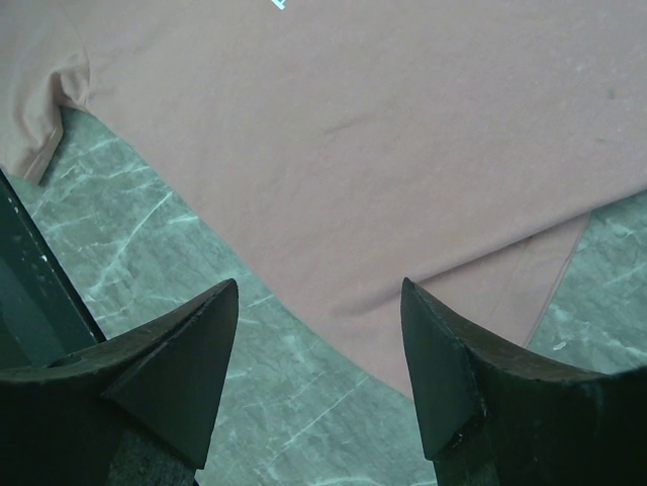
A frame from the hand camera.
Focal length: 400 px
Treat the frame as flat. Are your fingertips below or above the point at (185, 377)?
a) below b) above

b

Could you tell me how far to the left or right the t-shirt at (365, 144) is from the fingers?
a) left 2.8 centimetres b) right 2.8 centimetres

b

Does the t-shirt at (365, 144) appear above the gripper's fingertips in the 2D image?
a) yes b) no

a

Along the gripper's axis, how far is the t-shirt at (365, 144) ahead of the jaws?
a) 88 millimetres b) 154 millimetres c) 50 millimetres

b

